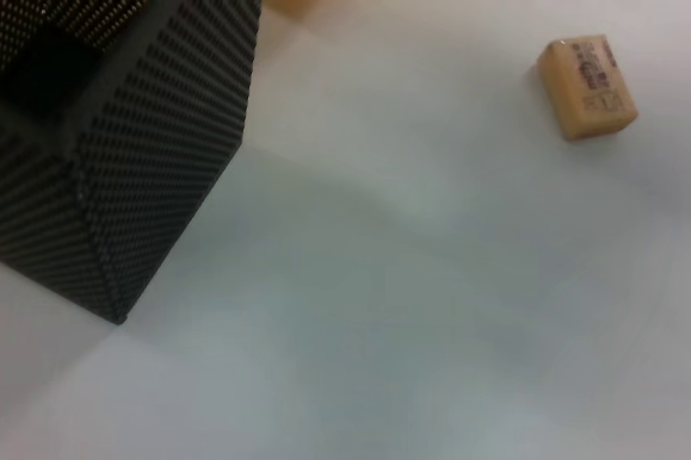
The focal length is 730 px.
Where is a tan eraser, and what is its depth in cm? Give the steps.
Location: (586, 87)
Opposite edges: (565, 39), (605, 135)
Span in the image = √((605 − 565)² + (135 − 39)²) = 104 px
Real span ≈ 3.5 cm
Depth = focal length × real span / span in the image = 730 × 3.5 / 104 = 24.6 cm
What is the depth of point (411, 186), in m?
0.235
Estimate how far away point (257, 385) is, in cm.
20.8
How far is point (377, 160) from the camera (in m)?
0.237
